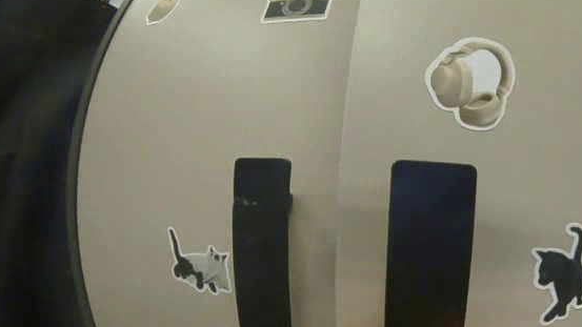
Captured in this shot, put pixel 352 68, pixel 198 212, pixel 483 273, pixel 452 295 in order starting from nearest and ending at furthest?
pixel 452 295
pixel 483 273
pixel 352 68
pixel 198 212

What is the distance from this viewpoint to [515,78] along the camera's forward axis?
5.63 inches

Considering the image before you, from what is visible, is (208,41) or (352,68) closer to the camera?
(352,68)

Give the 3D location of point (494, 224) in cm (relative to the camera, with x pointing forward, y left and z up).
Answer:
(13.7, -9.6, -3.2)

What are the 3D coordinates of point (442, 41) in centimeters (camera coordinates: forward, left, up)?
(15.9, -7.5, 7.8)

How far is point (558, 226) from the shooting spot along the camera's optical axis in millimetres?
126

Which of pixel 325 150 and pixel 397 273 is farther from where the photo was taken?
pixel 325 150

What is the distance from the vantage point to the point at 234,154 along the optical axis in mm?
207

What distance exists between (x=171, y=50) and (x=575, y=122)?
11.05 inches

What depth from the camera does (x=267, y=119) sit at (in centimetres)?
20.1

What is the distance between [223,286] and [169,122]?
0.425 feet

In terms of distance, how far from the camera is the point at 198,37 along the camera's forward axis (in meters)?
0.237

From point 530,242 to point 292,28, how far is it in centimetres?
20.3

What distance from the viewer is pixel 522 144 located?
0.453 ft

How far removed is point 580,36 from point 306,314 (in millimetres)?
249

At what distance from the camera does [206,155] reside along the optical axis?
215 millimetres

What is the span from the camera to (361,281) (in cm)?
15.3

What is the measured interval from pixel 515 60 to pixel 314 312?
7.68 inches

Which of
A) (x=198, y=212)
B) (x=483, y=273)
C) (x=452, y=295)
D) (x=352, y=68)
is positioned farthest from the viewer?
(x=198, y=212)

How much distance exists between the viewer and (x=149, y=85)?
0.808 feet

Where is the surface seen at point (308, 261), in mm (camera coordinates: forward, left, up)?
(178, -8, -60)

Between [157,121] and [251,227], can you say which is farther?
[157,121]

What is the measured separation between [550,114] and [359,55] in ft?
0.356
